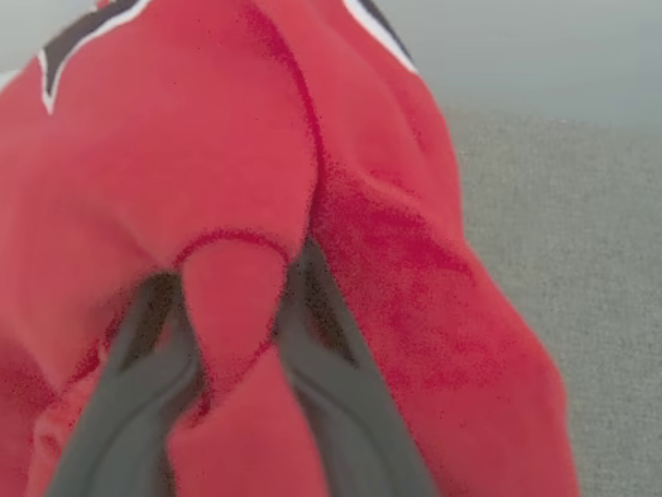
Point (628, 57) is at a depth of 51.6 cm.
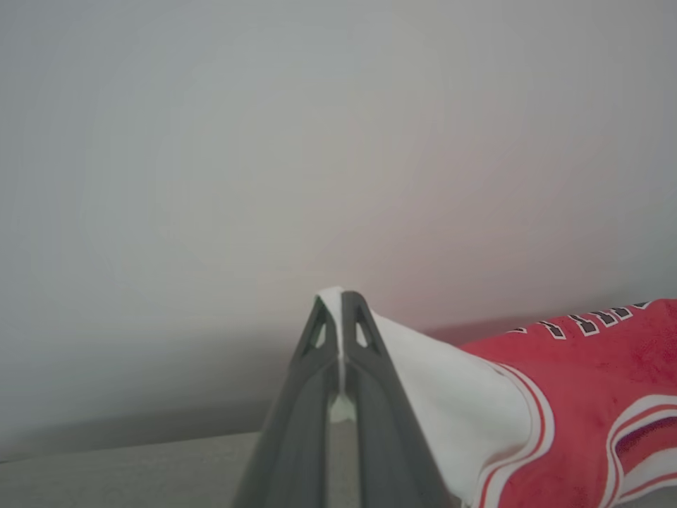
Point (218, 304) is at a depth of 30.6 cm.
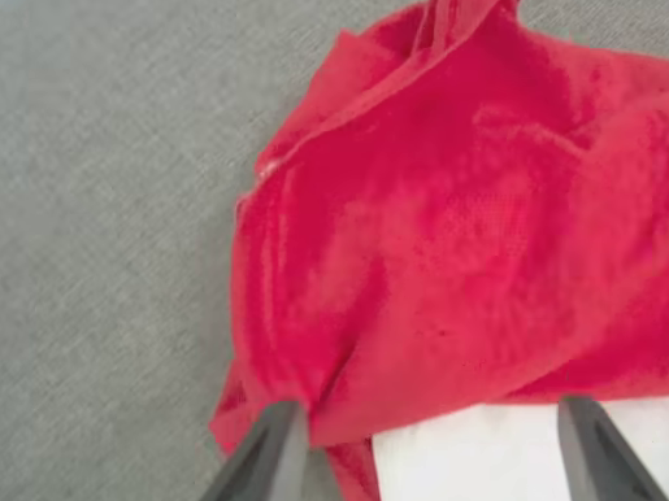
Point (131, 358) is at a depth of 21.9 cm.
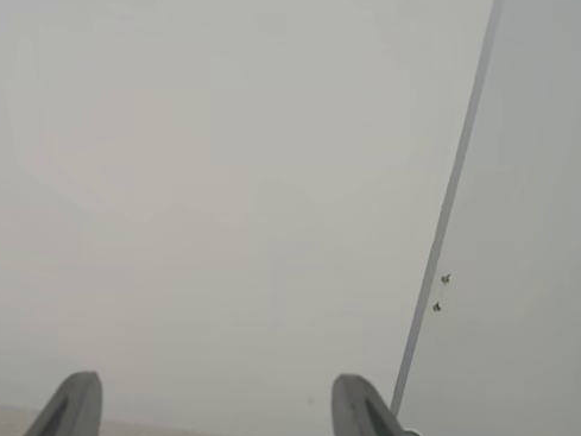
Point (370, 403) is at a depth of 9.2 cm.
